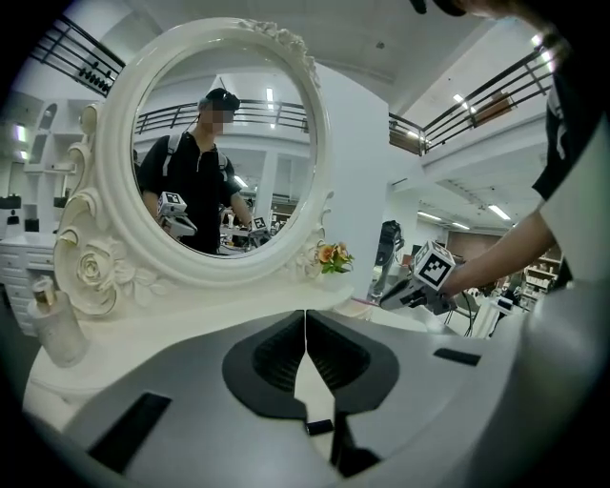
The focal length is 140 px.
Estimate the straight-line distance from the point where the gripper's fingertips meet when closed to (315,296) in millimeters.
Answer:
303

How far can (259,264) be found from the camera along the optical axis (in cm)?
31.1

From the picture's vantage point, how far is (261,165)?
268.9 centimetres

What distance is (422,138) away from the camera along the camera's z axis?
7.751 ft

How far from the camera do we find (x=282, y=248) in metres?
0.358

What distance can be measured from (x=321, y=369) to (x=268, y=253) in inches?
11.17

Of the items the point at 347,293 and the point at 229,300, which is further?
the point at 347,293

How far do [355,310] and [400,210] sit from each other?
13.500 feet

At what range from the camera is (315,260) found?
439 millimetres

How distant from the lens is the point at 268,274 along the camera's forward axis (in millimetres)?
335

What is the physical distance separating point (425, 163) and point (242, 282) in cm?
356.4

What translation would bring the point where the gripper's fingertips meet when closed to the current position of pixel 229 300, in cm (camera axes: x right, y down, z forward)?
(-17.1, 7.5, 16.9)

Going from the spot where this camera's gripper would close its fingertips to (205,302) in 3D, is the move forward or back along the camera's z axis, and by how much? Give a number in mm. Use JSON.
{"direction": "forward", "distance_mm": 130}

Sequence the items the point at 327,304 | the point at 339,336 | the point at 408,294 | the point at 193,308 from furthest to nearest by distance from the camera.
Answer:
the point at 327,304 > the point at 408,294 > the point at 193,308 > the point at 339,336

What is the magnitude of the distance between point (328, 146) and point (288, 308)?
0.483m

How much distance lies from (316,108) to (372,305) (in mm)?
657

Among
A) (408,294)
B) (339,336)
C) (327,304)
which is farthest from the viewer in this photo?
(327,304)

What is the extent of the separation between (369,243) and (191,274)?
0.783 metres

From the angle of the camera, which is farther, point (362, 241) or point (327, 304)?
point (362, 241)

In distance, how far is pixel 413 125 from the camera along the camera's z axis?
226.2 centimetres

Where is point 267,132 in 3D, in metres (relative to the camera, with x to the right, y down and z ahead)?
(-0.774, -2.303, 2.540)

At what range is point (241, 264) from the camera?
0.282 m

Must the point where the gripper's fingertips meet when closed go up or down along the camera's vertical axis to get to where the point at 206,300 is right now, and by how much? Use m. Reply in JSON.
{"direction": "down", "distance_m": 0.063}

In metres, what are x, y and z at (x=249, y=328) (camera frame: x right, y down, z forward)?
(-0.033, 0.052, 0.075)

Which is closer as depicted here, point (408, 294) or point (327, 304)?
point (408, 294)

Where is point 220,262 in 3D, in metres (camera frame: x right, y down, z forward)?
(-0.160, 0.040, 0.252)

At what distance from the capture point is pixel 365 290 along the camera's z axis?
0.823 m
